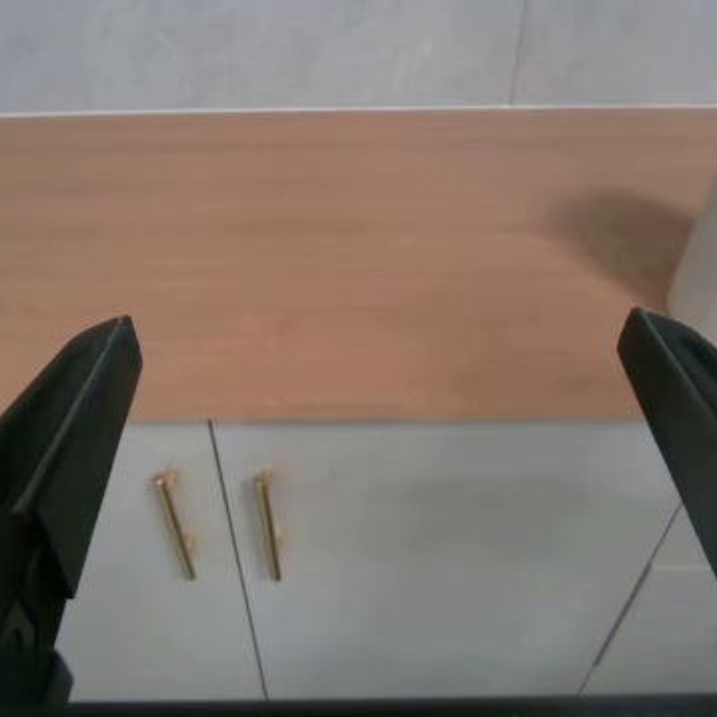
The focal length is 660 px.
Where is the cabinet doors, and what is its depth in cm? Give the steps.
Position in the image: (395, 557)
Opposite edges: (242, 561), (647, 558)
Size in the image = √((647 - 242)² + (561 - 558)²) = 405 px
True size ≈ 39.2 cm
Distance = focal length × true size / size in the image = 660 × 39.2 / 405 = 63.9 cm
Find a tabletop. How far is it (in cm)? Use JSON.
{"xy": [295, 235], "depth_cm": 66.3}
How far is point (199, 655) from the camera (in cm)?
80.1
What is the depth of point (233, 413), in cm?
47.0
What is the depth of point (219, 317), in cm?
55.3
